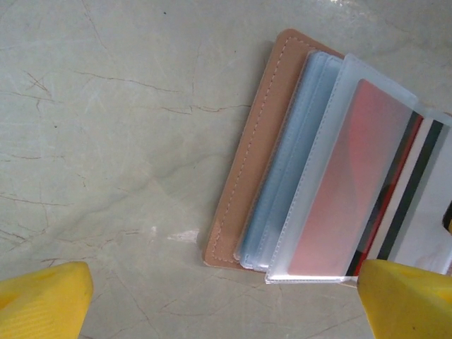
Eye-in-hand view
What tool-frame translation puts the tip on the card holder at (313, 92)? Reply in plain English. To touch the card holder at (313, 92), the robot must shift its gripper 0.037 metres to the right, 0.051 metres up and 0.050 metres forward.
